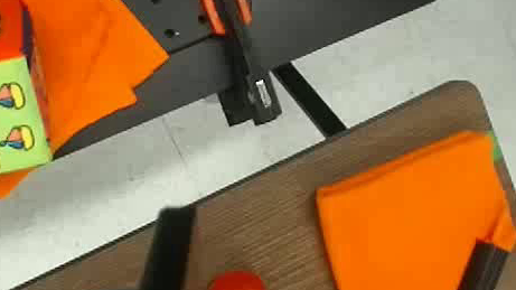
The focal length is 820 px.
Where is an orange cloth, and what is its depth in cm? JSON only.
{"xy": [410, 214], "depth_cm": 64.0}
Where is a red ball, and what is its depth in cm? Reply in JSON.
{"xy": [236, 289], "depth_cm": 60.3}
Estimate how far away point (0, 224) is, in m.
1.236
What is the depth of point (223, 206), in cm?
61.8
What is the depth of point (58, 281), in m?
0.593
